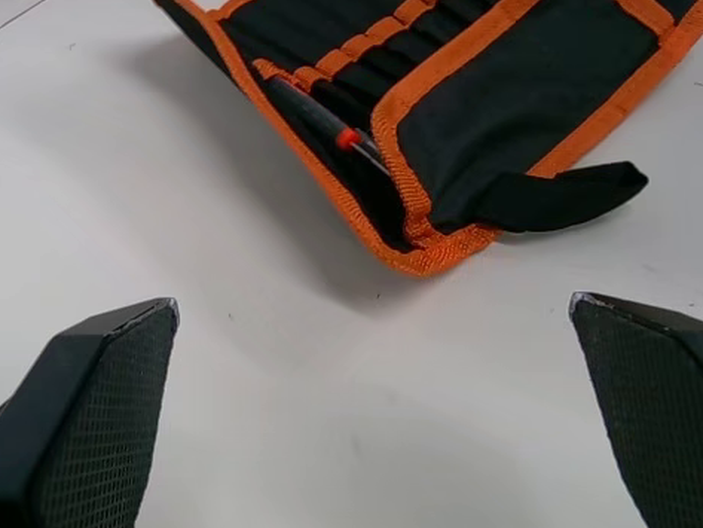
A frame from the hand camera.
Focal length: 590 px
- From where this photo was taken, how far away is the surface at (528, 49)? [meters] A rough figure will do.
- 0.22 m
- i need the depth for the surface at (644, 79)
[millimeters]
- 217 mm
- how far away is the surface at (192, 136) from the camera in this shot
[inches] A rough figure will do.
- 9 in
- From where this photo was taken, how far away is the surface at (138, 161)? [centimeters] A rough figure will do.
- 21 cm
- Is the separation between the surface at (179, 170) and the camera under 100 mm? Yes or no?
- no
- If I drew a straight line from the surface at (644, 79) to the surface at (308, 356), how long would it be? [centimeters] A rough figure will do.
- 16 cm
